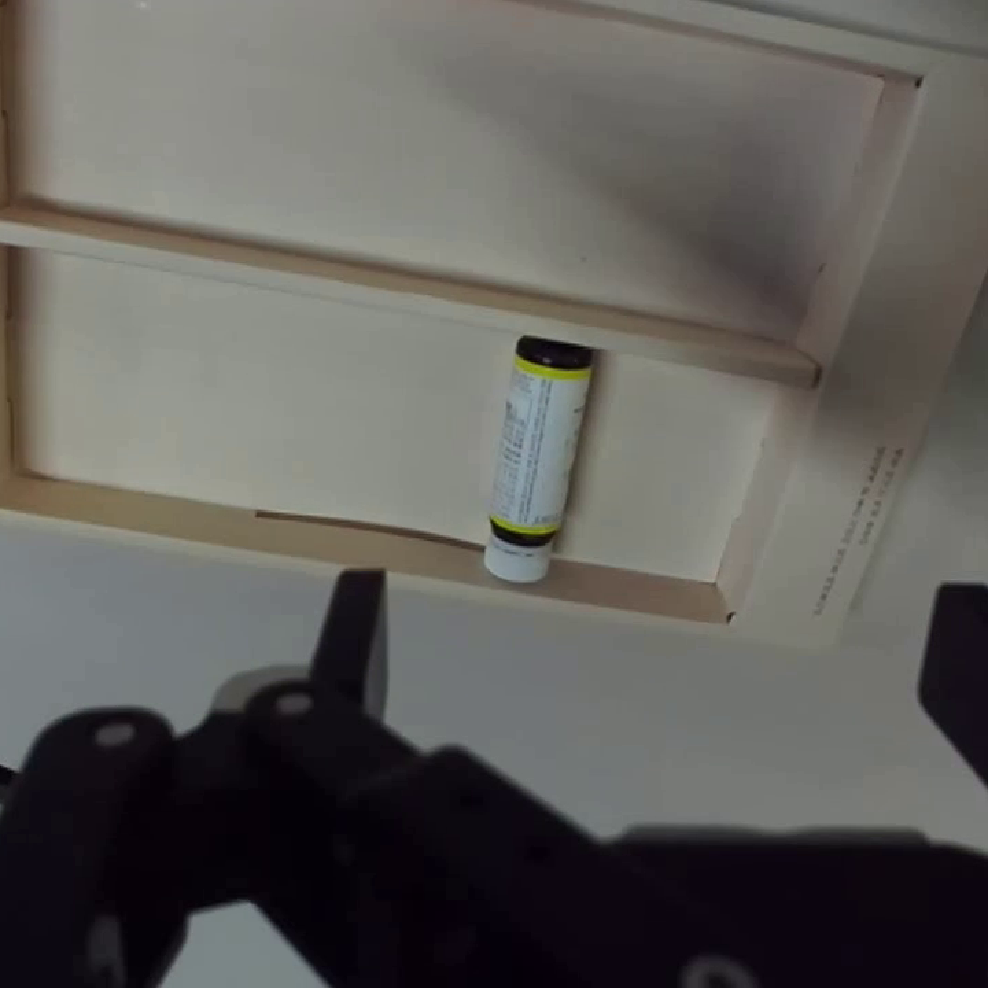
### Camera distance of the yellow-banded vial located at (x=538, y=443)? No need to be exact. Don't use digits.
thirty centimetres

